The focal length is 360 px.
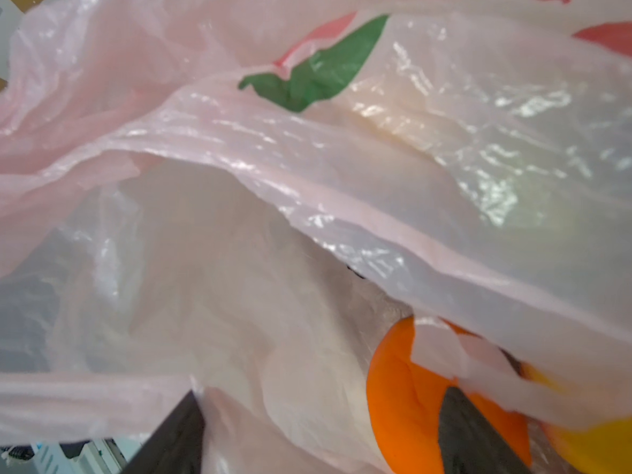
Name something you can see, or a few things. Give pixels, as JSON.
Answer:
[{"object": "orange tangerine", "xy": [407, 401]}]

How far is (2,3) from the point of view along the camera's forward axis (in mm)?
452

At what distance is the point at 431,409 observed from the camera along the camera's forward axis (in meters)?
0.14

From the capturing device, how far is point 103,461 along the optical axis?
327 mm

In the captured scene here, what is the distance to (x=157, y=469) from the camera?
2.87 inches

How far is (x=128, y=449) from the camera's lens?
1.025 feet

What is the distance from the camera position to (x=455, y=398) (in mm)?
90

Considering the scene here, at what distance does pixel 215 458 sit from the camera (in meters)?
0.10

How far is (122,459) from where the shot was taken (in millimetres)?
316
